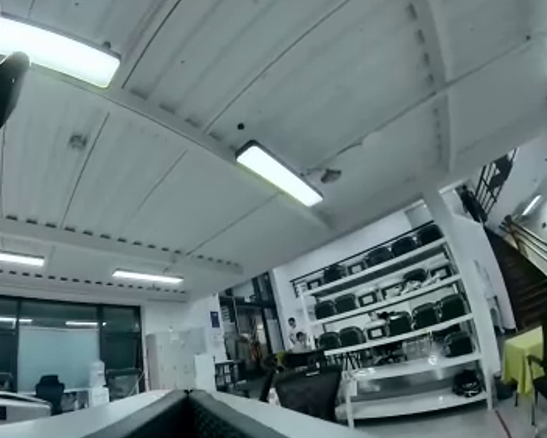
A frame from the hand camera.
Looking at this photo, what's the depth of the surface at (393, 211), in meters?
About 3.717 meters

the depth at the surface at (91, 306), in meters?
About 3.761 meters

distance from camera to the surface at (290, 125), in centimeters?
About 223.7 centimeters

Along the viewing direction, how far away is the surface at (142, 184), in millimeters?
About 2209 millimeters

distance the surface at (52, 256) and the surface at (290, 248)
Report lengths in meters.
About 4.130 meters

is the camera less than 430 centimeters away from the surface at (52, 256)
Yes

